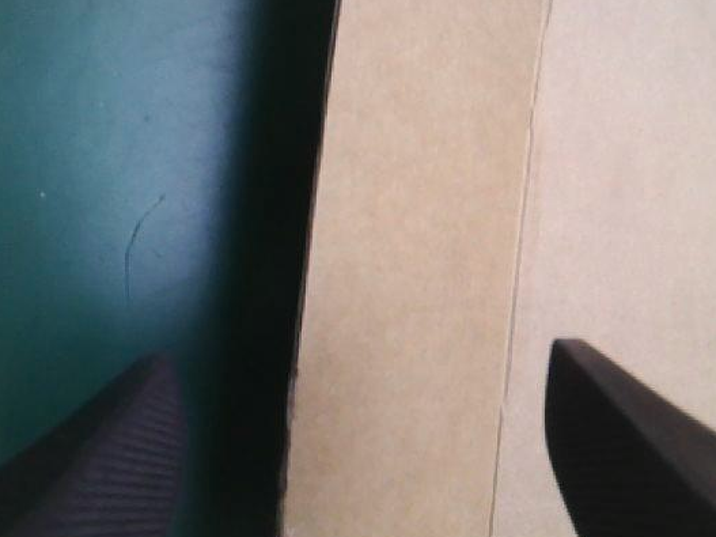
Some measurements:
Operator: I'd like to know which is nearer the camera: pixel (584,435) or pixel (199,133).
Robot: That's pixel (584,435).
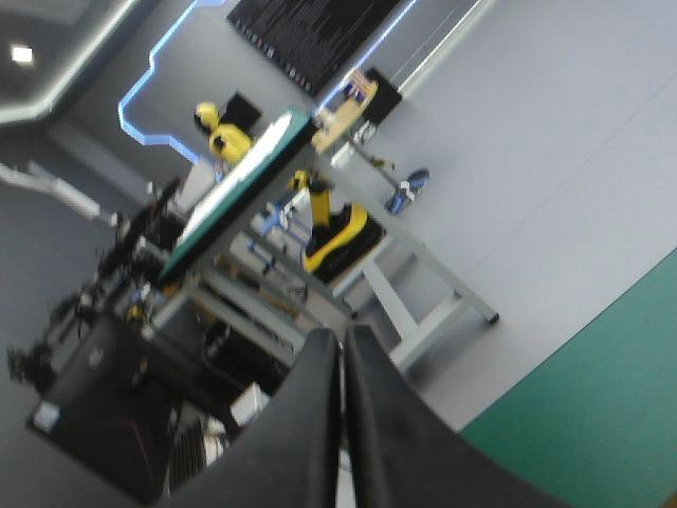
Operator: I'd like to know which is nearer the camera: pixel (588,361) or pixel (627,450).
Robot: That's pixel (627,450).
